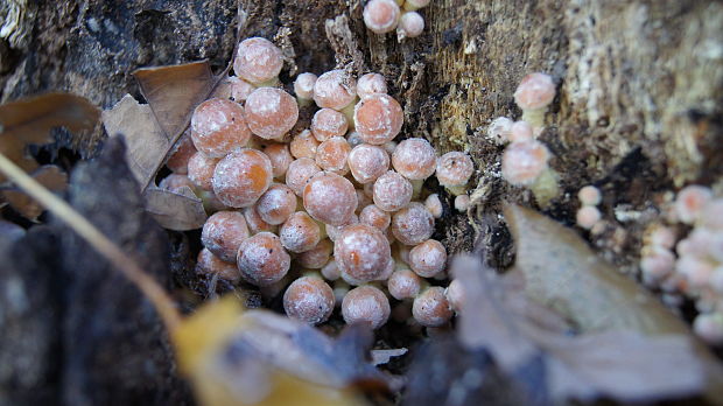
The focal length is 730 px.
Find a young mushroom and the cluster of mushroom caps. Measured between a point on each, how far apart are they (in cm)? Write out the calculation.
Young mushroom: at (219, 127), depth ≈ 16.0 cm
Cluster of mushroom caps: at (317, 194), depth ≈ 15.8 cm
Gap across the image ≈ 2.6 cm
Depth gap = 16.0 − 15.8 = 0.2 cm
Straight-line distance = √(gap across the image² + depth gap²) = √(2.6² + 0.2²) = 2.6 cm
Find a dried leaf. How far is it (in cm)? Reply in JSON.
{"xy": [582, 280], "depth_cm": 13.0}
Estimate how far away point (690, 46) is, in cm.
12.7
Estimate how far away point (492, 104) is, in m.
0.163
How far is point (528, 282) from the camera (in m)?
0.131
